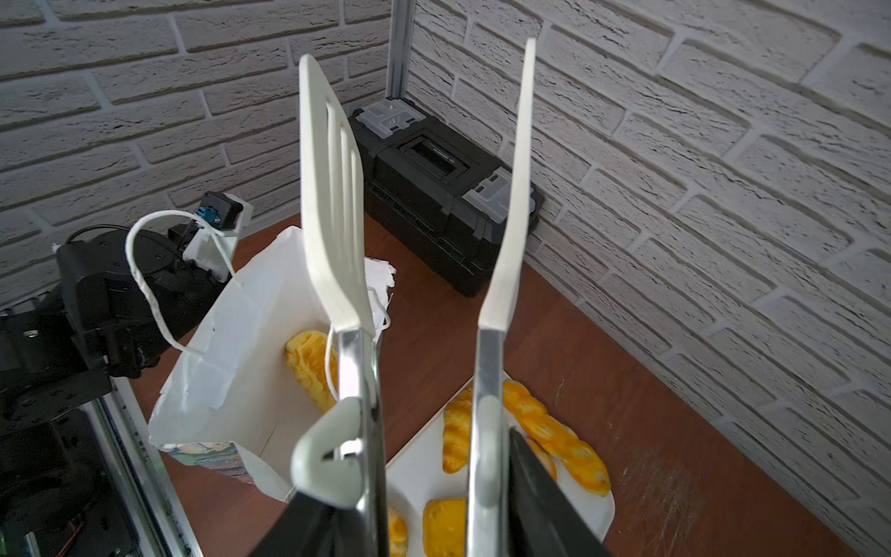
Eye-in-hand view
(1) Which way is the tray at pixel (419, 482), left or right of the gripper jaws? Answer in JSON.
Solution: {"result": "left"}
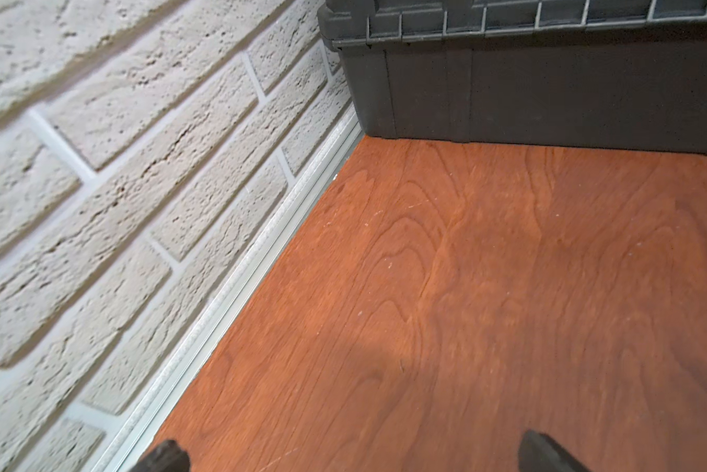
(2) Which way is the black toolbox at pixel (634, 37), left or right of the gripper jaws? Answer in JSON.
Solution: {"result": "right"}
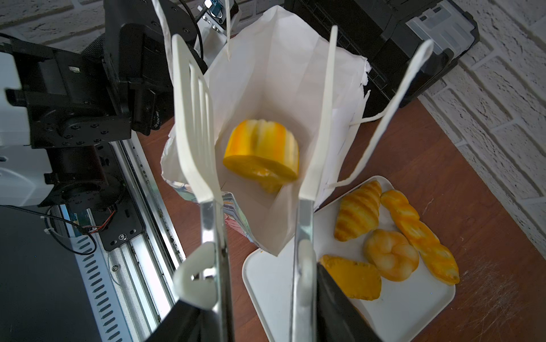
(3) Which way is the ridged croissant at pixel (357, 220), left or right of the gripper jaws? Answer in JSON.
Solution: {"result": "right"}
